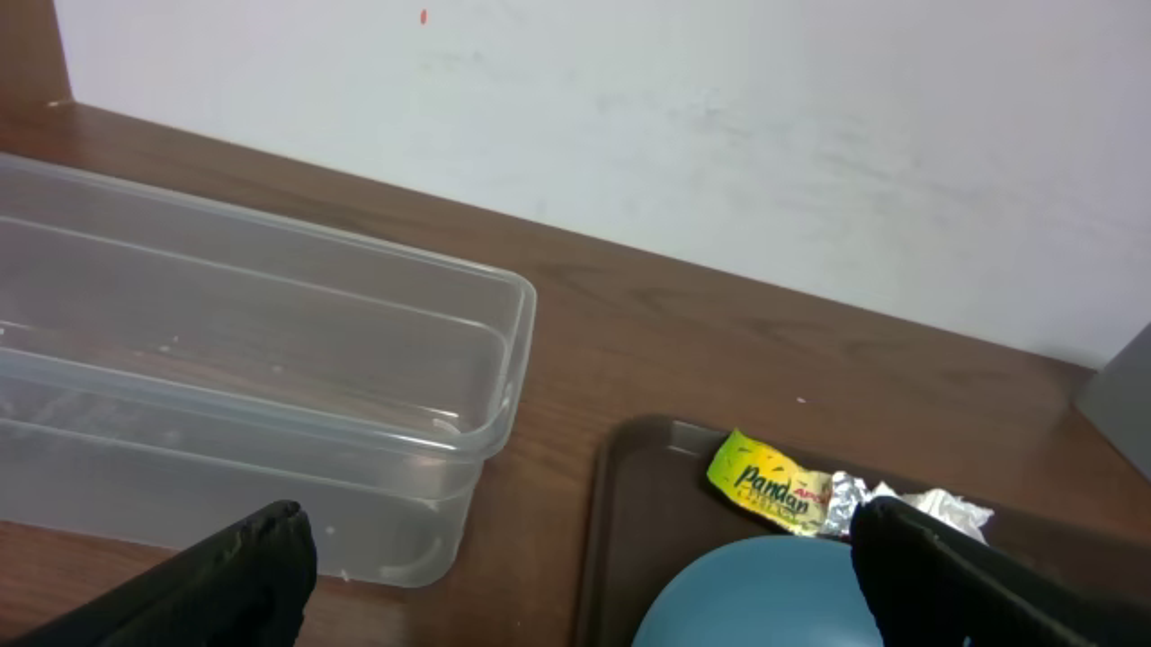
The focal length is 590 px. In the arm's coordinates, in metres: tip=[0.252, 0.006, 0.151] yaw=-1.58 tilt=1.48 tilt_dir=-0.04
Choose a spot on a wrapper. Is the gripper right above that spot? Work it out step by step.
Wrapper: at (790, 486)
Where the gripper would land: below the image
Offset right in the image: about 0.162 m
Offset up in the image: about 0.171 m
Image right, in the arm's axes = (cos(yaw), sin(yaw)) = (cos(-1.58), sin(-1.58)) = (-0.009, -1.000)
Image up, in the arm's axes = (-sin(yaw), cos(yaw)) = (1.000, -0.009)
Move = offset right * image right + offset up * image up = 0.162 * (-0.009, -1.000) + 0.171 * (1.000, -0.009) = (0.170, -0.164) m
Goal = tip + move = (0.252, 0.006) + (0.170, -0.164) = (0.422, -0.158) m
Distance to move = sqrt(0.170^2 + (-0.164)^2) = 0.236 m
Lined up (within 0.02 m)? 0.236 >= 0.02, so no
